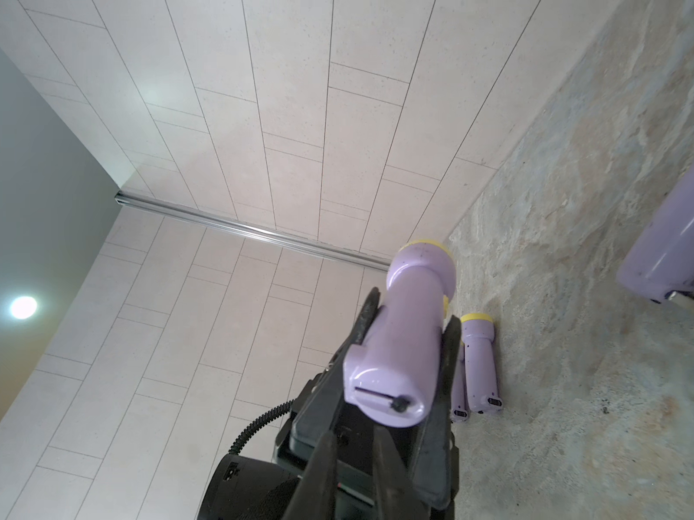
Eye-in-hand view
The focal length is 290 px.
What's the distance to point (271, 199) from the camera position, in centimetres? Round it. I'd estimate 80 centimetres.
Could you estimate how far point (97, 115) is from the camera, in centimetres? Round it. Approximately 68 centimetres.
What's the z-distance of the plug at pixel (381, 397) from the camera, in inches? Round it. Roughly 5 inches from the viewpoint.
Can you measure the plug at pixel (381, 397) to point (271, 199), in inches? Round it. 29 inches or so.
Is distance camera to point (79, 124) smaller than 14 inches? no
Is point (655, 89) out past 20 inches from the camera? no
